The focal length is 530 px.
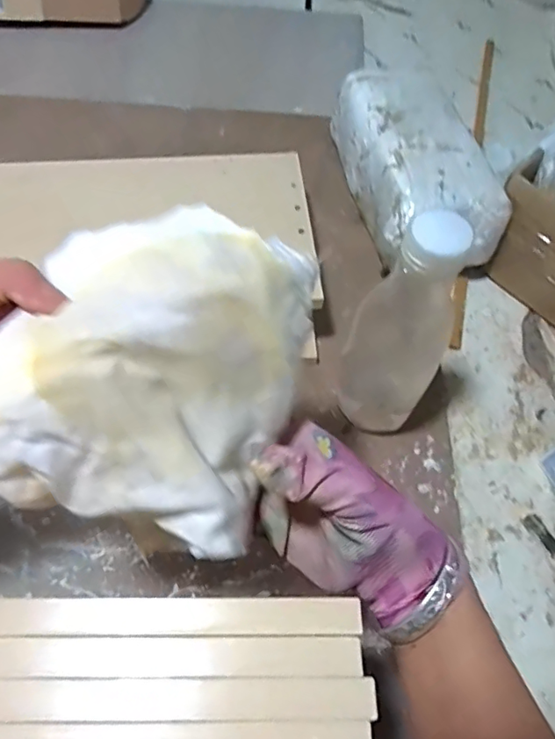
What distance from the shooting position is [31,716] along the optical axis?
0.696ft

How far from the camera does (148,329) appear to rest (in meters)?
0.218

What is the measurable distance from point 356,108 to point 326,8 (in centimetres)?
44.2

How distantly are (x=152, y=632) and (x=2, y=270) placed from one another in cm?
17.1

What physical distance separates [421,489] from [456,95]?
612 millimetres

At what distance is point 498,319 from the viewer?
59.0 centimetres

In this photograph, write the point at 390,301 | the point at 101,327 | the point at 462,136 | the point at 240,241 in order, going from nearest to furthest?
the point at 101,327 < the point at 240,241 < the point at 390,301 < the point at 462,136

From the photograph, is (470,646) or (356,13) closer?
(470,646)

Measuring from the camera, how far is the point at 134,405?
21.5 cm

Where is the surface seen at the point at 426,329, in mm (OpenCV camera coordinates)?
(104, -28, 373)

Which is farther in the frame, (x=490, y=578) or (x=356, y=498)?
(x=490, y=578)

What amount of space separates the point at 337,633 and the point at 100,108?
720mm

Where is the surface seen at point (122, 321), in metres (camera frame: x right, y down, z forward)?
(-0.063, -0.020, 0.217)

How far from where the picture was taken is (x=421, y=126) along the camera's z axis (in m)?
0.556

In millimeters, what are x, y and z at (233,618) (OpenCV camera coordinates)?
(-19, 108, 231)

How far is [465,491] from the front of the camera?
0.488 metres

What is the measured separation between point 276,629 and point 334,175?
571 millimetres

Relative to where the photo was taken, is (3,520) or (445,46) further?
(445,46)

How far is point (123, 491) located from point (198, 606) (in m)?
0.060

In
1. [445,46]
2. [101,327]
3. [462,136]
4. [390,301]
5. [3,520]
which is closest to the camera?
[101,327]

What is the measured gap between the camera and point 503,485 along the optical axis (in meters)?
0.491

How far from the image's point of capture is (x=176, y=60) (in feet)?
2.701

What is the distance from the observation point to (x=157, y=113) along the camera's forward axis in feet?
2.313
